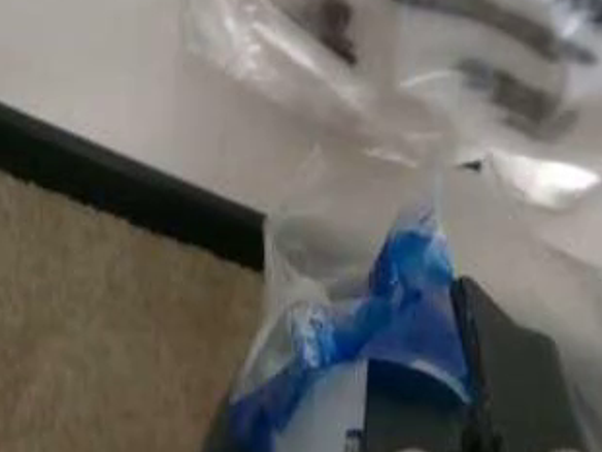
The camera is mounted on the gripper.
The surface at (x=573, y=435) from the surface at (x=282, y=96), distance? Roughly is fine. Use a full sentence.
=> Measured point to point, the surface at (x=573, y=435) and the surface at (x=282, y=96) are 31 cm apart.
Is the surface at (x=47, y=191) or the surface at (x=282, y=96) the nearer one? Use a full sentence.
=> Between the surface at (x=47, y=191) and the surface at (x=282, y=96), the one closer to the camera is the surface at (x=282, y=96).
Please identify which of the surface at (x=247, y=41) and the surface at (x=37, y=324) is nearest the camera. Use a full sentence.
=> When the surface at (x=247, y=41) and the surface at (x=37, y=324) are compared by distance to the camera, the closer is the surface at (x=247, y=41).
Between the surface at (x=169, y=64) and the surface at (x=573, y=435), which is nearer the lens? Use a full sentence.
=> Looking at the surface at (x=573, y=435) and the surface at (x=169, y=64), what sits nearer the lens is the surface at (x=573, y=435).
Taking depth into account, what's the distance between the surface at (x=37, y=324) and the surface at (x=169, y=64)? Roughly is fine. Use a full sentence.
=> Going straight from the surface at (x=37, y=324) to the surface at (x=169, y=64) covers 17 cm.
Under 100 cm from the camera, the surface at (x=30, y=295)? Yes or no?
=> yes
